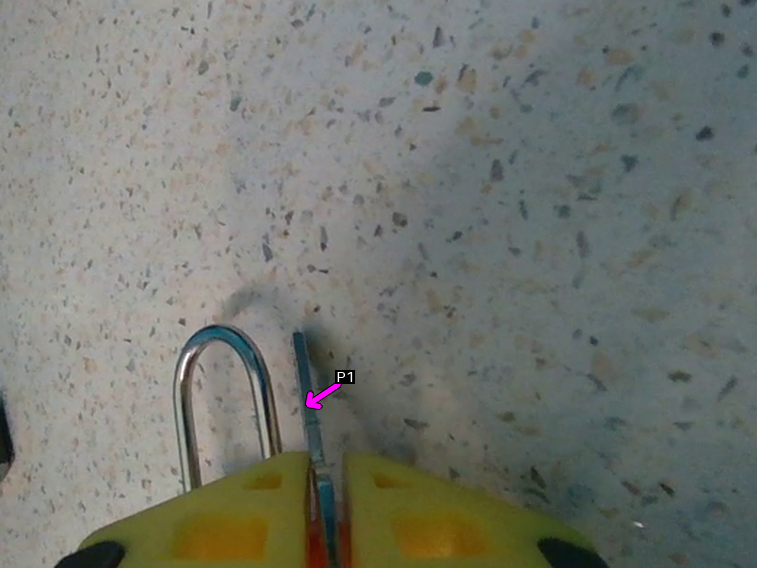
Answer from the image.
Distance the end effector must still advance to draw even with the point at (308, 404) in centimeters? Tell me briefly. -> 1.3cm forward.
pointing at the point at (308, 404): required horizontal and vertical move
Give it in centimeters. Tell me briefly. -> Adjust 0.3cm to the left and 0.6cm up.
